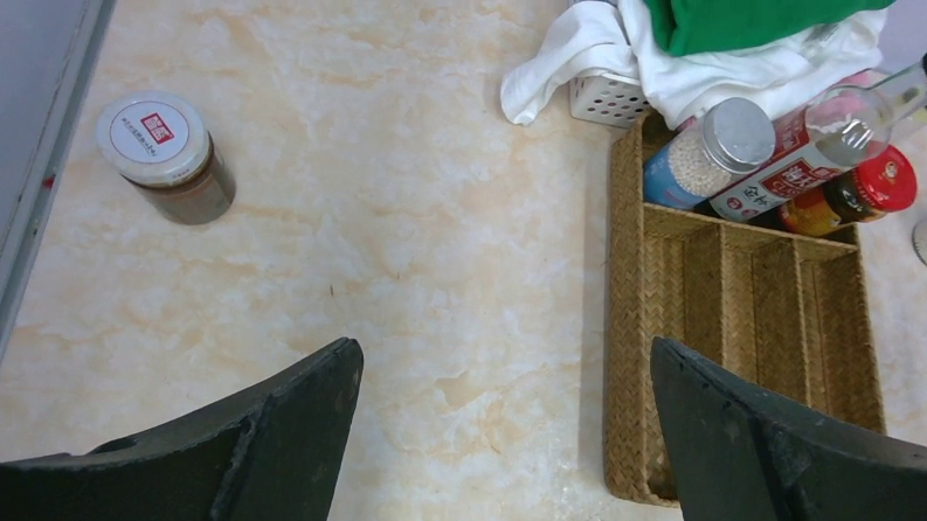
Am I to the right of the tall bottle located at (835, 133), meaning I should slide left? No
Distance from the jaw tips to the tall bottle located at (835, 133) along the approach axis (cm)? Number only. 24.9
